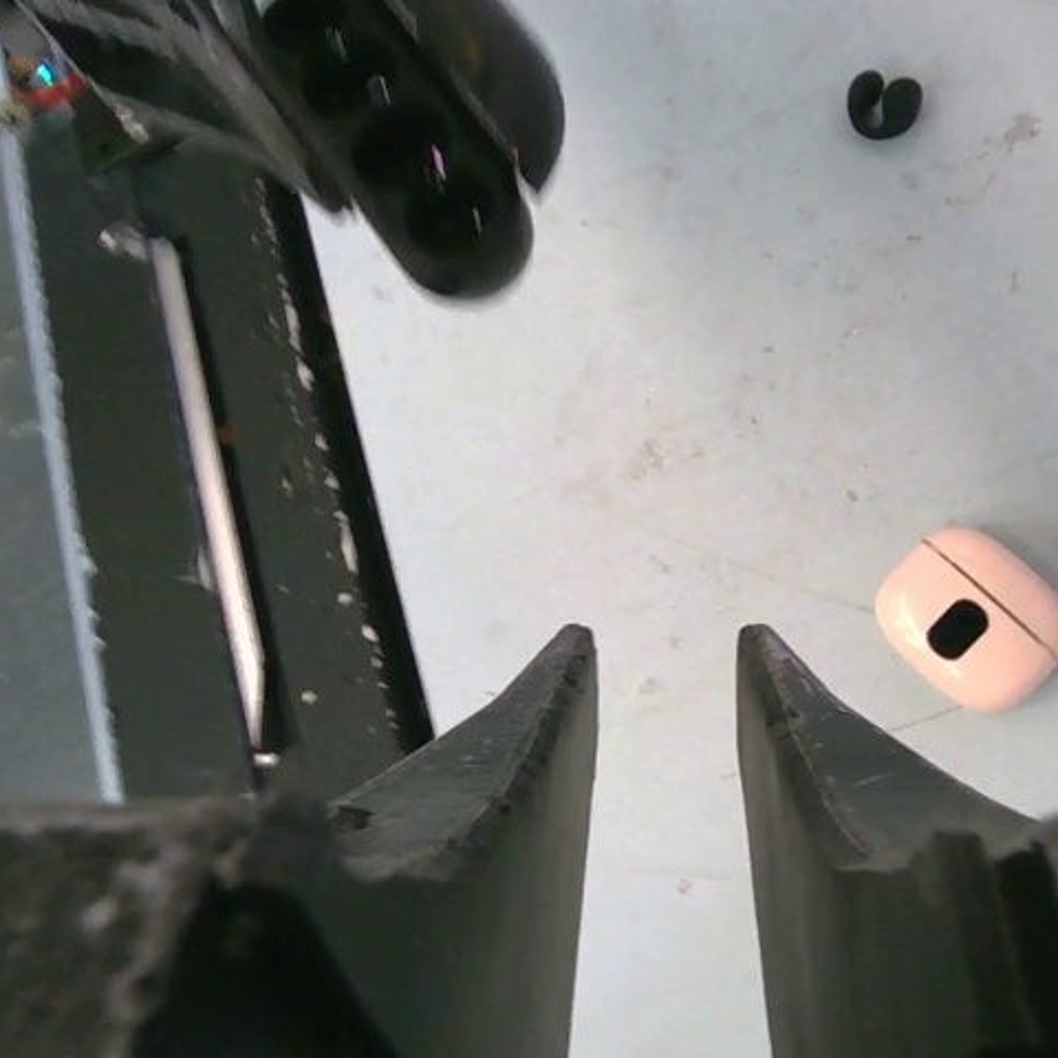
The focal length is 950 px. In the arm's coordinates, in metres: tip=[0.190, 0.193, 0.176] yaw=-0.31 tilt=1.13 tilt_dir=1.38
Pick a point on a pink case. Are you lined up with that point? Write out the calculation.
Pink case: pixel (973, 620)
Where the gripper would land if lowered straight down: (802, 700)
Offset right in the picture ≈ 0.053 m
Offset up in the picture ≈ 0.020 m
Picture right, in the arm's axes = (cos(yaw), sin(yaw)) = (cos(-0.31), sin(-0.31)) = (0.952, -0.305)
Picture up, in the arm's axes = (-sin(yaw), cos(yaw)) = (0.305, 0.952)
Move = offset right · picture right + offset up · picture up = 0.053 · (0.952, -0.305) + 0.020 · (0.305, 0.952) = (0.057, 0.003) m
Target = tip + move = (0.190, 0.193) + (0.057, 0.003) = (0.247, 0.196) m
Length of the move = √(0.057² + 0.003²) = 0.057 m
Lined up (within 0.02 m)? 0.057 ≥ 0.02, so no
